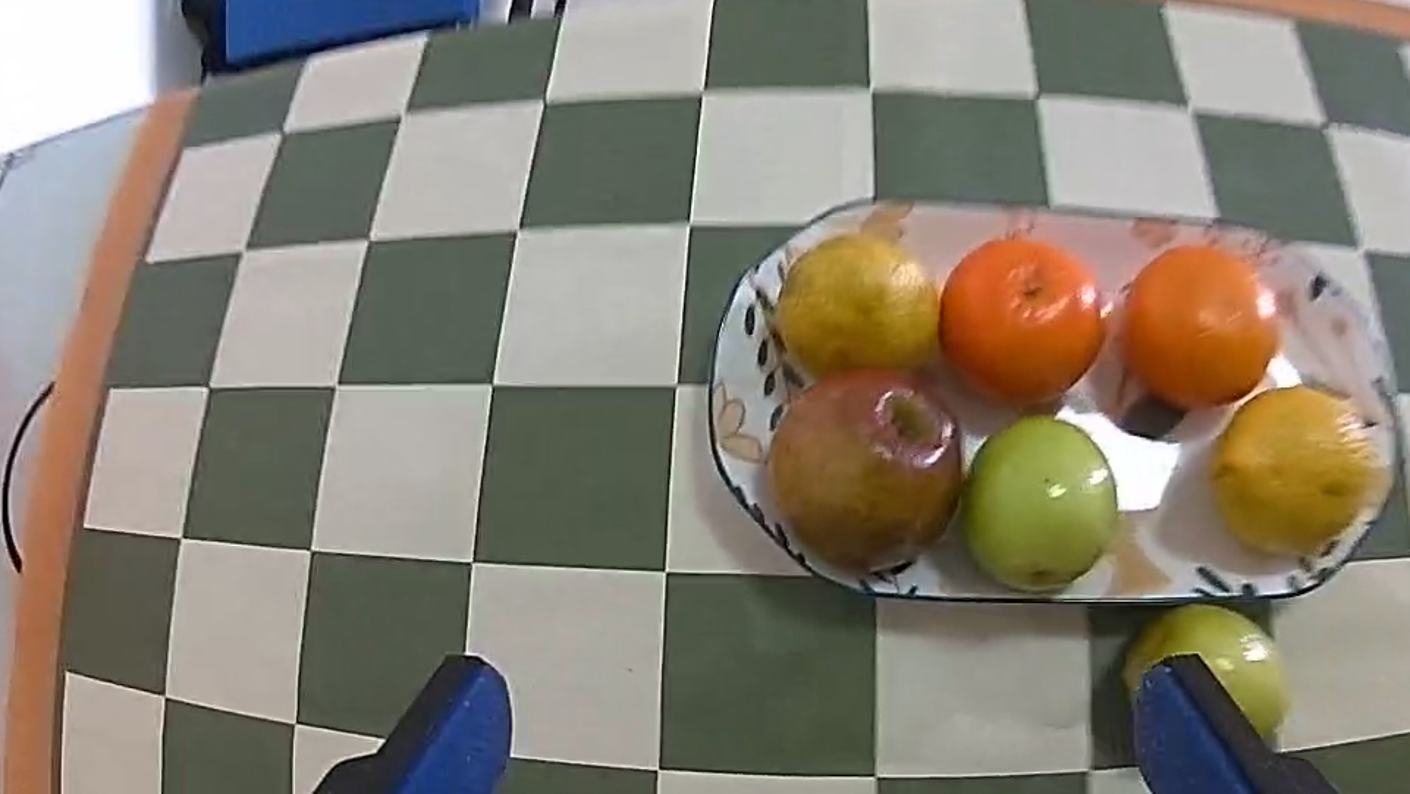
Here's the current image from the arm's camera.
Determine whether the red apple at (864, 448) is narrower than 100 millimeters. Yes or no?
yes
How far is the small orange fruit at (1197, 329) located from the lemon-like yellow fruit at (856, 303)? A rough figure will do.
I get 125 millimeters.
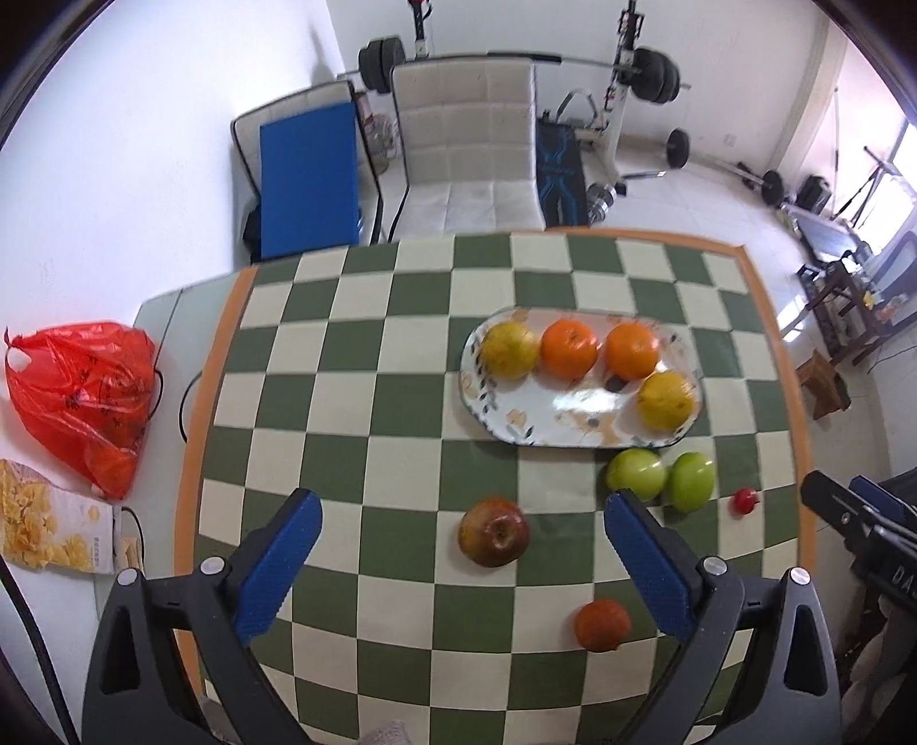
Determine whether the small lemon at (510, 348) is narrower than 30 millimeters. Yes or no?
no
How far is the illustrated oval plate at (536, 410) located from the small lemon at (510, 348)? A rough figure will do.
I get 73 millimeters.
